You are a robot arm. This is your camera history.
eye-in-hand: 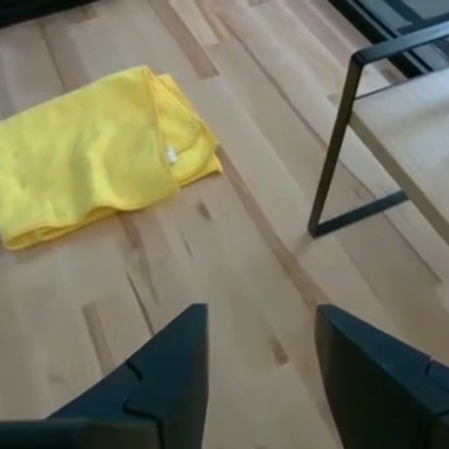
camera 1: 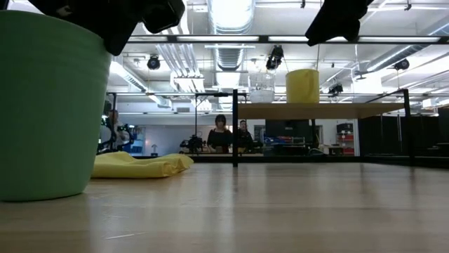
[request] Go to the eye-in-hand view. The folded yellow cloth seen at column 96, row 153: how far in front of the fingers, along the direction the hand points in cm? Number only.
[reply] 33.8
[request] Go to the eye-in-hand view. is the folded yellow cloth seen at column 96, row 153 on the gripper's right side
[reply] Nope.
